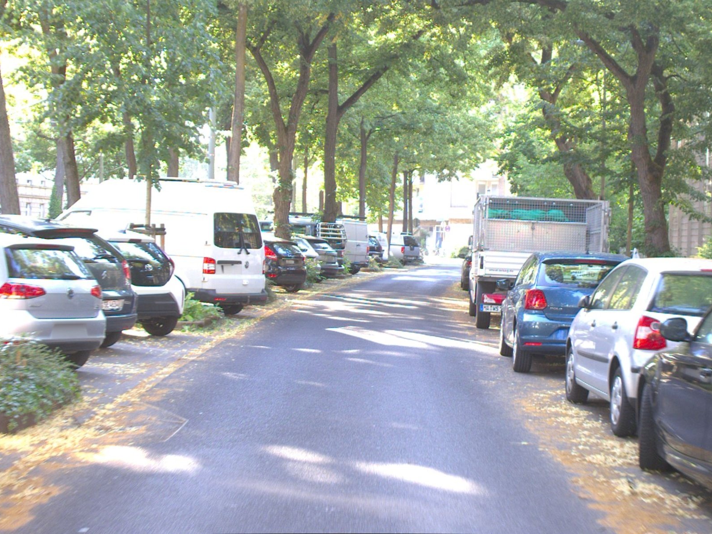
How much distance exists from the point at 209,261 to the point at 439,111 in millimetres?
41566

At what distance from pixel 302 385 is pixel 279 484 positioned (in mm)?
6490

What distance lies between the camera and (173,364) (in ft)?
60.6

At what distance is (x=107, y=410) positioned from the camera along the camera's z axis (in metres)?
13.8

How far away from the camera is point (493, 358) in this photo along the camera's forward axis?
20226mm

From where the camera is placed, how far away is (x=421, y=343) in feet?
73.6

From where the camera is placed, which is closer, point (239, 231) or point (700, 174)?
point (239, 231)

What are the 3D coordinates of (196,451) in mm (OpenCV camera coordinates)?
(-1176, 1356, 11240)

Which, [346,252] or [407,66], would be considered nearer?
[346,252]

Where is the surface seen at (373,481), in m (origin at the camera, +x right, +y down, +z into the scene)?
(0.11, 1.38, 9.90)

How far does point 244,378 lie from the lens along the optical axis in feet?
55.4

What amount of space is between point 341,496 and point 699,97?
88.3 ft

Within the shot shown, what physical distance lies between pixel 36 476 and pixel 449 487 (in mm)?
2748

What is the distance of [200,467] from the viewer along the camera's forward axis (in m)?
10.5

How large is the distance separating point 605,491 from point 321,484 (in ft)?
5.90

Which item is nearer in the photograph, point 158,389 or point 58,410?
point 58,410

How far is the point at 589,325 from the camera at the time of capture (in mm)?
14745

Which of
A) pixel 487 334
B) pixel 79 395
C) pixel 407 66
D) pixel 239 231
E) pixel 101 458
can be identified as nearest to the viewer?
pixel 101 458

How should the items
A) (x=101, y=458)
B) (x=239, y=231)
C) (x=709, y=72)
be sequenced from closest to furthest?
(x=101, y=458) → (x=239, y=231) → (x=709, y=72)

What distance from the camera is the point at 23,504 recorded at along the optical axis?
29.2ft

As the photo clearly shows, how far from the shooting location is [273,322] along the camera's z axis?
27.5 m

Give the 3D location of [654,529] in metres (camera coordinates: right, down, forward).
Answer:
(1.65, 1.44, 8.48)

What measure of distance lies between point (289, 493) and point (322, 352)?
11.1m
